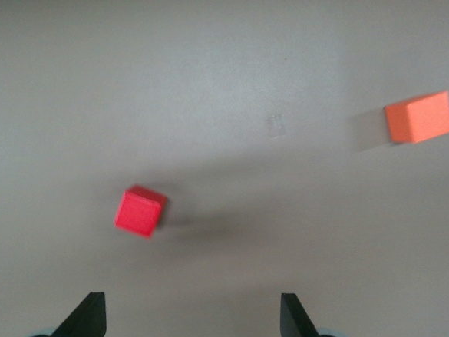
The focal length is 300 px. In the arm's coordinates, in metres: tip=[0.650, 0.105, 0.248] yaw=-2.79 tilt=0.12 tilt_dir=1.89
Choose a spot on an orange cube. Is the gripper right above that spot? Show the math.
Orange cube: pixel (420, 118)
Where the gripper would land: (205, 193)
Error right in the picture ≈ 0.261 m
Error up in the picture ≈ 0.097 m
Picture right, in the arm's axes = (cos(yaw), sin(yaw)) = (cos(-2.79), sin(-2.79)) = (-0.939, -0.344)
Picture up, in the arm's axes = (-sin(yaw), cos(yaw)) = (0.344, -0.939)
Move = error right · picture right + error up · picture up = 0.261 · (-0.939, -0.344) + 0.097 · (0.344, -0.939) = (-0.212, -0.181) m
Target = tip + move = (0.650, 0.105) + (-0.212, -0.181) = (0.438, -0.076) m
Distance to move = √((-0.212)² + (-0.181)²) = 0.279 m
Lined up (within 0.02 m)? 0.279 ≥ 0.02, so no
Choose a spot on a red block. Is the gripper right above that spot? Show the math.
Red block: pixel (141, 207)
Where the gripper would land: (205, 193)
Error right in the picture ≈ -0.081 m
Error up in the picture ≈ -0.006 m
Picture right, in the arm's axes = (cos(yaw), sin(yaw)) = (cos(-2.79), sin(-2.79)) = (-0.939, -0.344)
Picture up, in the arm's axes = (-sin(yaw), cos(yaw)) = (0.344, -0.939)
Move = error right · picture right + error up · picture up = -0.081 · (-0.939, -0.344) + (-0.006) · (0.344, -0.939) = (0.074, 0.033) m
Target = tip + move = (0.650, 0.105) + (0.074, 0.033) = (0.724, 0.138) m
Distance to move = √(0.074² + 0.033²) = 0.081 m
Lined up (within 0.02 m)? 0.081 ≥ 0.02, so no
